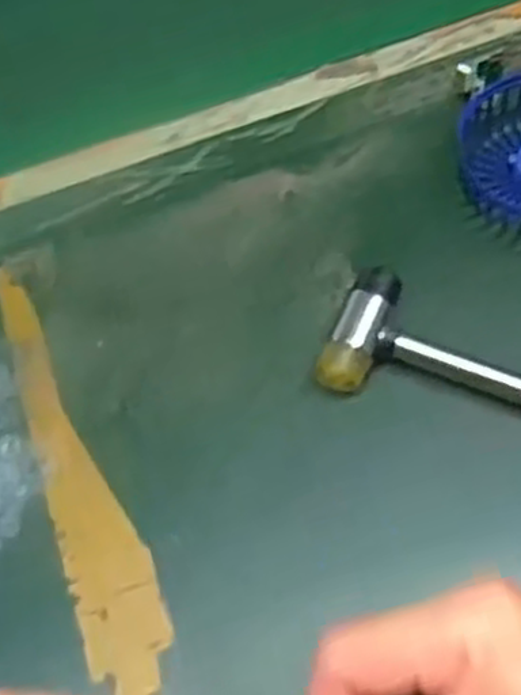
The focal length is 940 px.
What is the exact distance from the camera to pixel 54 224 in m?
0.501

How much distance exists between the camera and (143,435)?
451mm

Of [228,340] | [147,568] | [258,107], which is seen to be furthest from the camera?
[258,107]

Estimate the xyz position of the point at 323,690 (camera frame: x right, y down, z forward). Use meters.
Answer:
(0.018, 0.096, 0.264)

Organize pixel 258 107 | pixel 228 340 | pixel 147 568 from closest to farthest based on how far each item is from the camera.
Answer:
pixel 147 568 → pixel 228 340 → pixel 258 107

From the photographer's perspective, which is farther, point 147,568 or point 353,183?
point 353,183

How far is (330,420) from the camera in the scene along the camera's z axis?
1.485 ft

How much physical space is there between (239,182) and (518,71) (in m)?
0.156

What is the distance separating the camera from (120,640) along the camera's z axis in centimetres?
40.8

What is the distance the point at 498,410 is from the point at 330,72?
0.221 meters

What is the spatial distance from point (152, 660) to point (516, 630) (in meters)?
0.200

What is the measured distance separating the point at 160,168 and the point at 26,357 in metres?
0.127

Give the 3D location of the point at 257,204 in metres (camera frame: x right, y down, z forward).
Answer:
(-0.002, -0.075, 0.495)

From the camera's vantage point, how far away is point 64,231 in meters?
0.499

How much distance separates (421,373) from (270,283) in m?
0.089

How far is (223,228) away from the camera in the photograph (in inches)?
19.31

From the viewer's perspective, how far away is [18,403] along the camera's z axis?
0.459 meters

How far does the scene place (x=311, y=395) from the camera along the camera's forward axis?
1.499ft

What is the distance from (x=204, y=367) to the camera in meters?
0.465

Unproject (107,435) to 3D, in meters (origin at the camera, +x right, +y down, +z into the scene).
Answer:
(-0.073, 0.042, 0.450)

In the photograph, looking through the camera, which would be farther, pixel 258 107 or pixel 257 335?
pixel 258 107

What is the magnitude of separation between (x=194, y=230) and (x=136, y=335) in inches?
2.57

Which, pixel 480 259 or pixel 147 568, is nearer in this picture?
pixel 147 568
